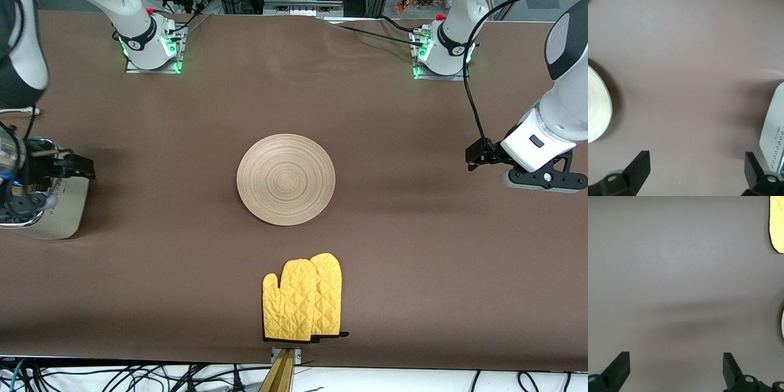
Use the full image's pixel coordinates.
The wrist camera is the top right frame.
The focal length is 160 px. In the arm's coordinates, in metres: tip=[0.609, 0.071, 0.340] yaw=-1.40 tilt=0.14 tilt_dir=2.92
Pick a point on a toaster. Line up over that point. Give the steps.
Toaster: pixel (779, 121)
Going straight down, the gripper lands at: (711, 88)
Error right in the image ≈ 0.172 m
Error up in the image ≈ -0.059 m
Image right, in the arm's axes = (cos(yaw), sin(yaw)) = (cos(-1.40), sin(-1.40)) = (0.170, -0.985)
Image up, in the arm's axes = (-sin(yaw), cos(yaw)) = (0.985, 0.170)
Move = error right * image right + error up * image up = 0.172 * (0.170, -0.985) + (-0.059) * (0.985, 0.170) = (-0.029, -0.179) m
Target = tip + move = (0.609, 0.071) + (-0.029, -0.179) = (0.580, -0.108) m
Length of the move = sqrt((-0.029)^2 + (-0.179)^2) = 0.181 m
Lined up before moving (within 0.02 m)? 0.181 >= 0.02, so no
